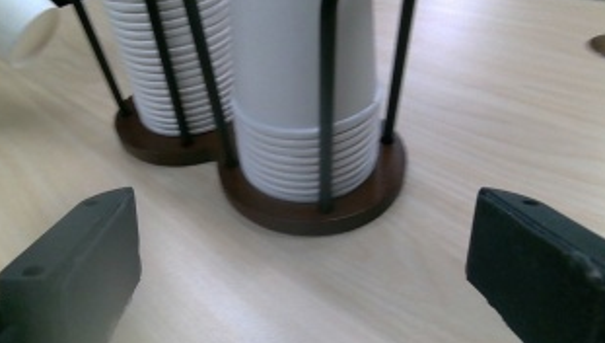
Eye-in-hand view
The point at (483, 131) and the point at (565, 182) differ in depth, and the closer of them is the point at (565, 182).
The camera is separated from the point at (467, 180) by 238 mm.
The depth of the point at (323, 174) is 192 mm.
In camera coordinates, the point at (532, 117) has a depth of 277 mm.
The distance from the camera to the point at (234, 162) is 236 mm.
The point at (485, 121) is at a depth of 278 mm.
